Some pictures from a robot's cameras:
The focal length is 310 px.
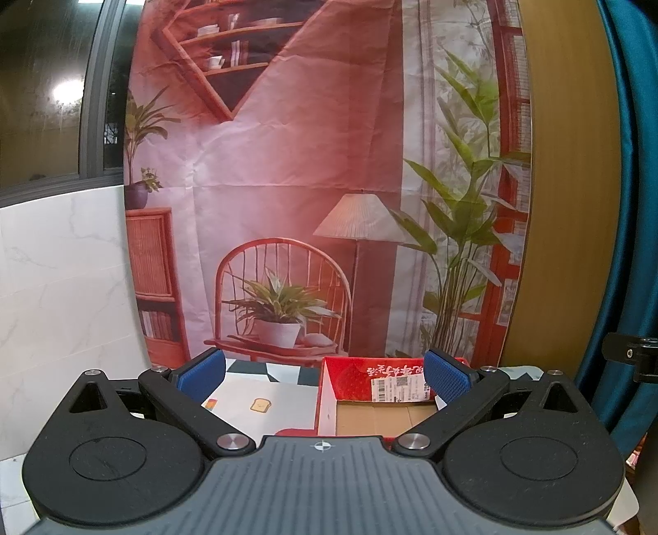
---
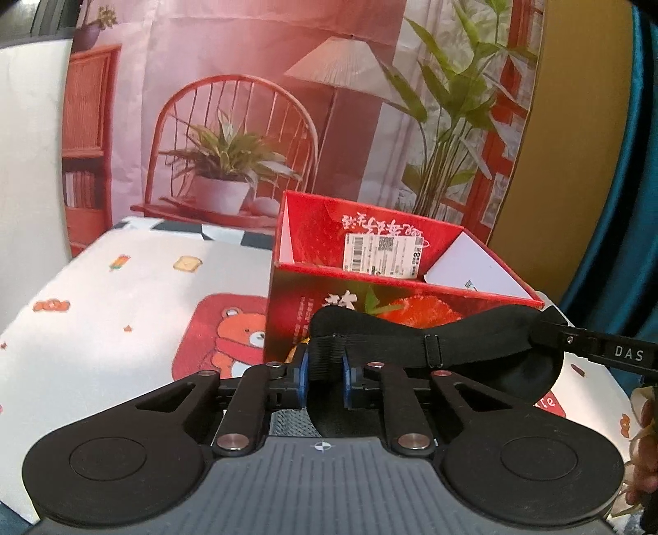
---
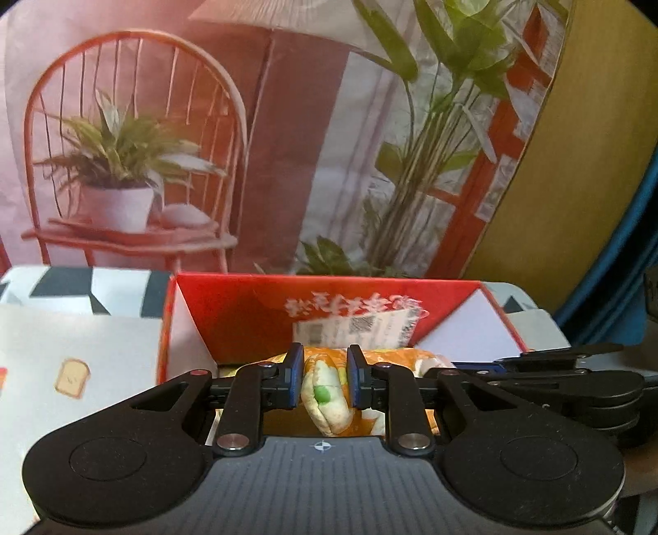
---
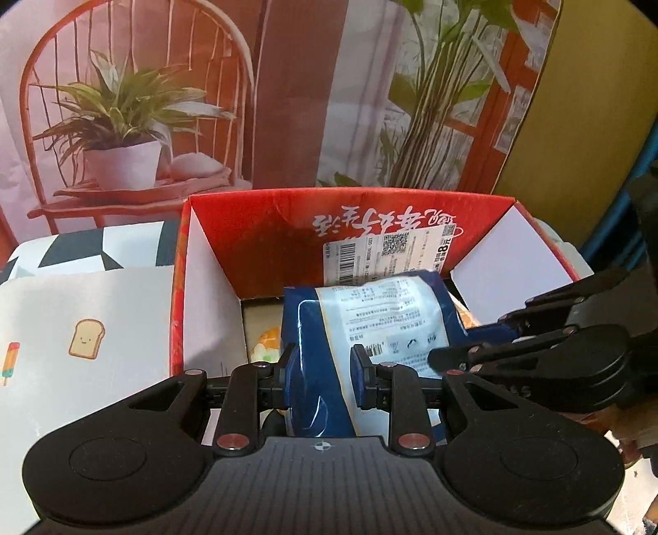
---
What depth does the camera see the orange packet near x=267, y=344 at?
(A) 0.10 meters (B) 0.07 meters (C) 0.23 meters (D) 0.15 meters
(C) 0.23 meters
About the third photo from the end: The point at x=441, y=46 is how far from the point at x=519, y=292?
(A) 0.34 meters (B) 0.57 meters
(B) 0.57 meters
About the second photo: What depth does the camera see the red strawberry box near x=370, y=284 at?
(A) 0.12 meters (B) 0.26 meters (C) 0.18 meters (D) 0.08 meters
(B) 0.26 meters
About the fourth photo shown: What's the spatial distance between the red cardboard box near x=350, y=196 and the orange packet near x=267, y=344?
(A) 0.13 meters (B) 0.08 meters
(A) 0.13 meters
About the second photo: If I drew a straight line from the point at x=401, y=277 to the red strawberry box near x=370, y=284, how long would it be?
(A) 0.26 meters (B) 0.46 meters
(A) 0.26 meters
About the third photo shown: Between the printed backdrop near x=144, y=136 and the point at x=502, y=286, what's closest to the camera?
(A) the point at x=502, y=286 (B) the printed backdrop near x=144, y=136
(B) the printed backdrop near x=144, y=136
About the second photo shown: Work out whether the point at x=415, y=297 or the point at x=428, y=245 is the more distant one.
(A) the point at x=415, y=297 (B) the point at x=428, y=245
(B) the point at x=428, y=245
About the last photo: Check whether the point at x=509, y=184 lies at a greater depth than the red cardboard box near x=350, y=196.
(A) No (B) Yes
(B) Yes
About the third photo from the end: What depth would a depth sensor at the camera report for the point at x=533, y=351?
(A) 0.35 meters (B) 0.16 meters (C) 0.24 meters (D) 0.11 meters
(B) 0.16 meters
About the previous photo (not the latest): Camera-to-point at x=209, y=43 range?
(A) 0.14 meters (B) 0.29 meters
(B) 0.29 meters
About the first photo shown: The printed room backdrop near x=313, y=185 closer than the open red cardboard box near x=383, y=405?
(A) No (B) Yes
(A) No
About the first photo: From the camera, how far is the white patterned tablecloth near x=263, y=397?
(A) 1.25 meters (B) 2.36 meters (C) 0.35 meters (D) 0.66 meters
(D) 0.66 meters
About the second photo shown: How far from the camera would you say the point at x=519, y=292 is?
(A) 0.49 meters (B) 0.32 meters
(B) 0.32 meters
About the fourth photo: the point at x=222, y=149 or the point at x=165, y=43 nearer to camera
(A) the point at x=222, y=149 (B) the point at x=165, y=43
(B) the point at x=165, y=43
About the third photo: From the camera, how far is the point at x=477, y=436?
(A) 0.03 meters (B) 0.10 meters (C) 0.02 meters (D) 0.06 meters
(D) 0.06 meters
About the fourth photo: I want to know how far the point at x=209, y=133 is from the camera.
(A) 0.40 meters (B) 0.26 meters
(A) 0.40 meters
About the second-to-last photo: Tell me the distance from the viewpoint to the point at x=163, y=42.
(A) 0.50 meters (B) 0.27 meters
(B) 0.27 meters
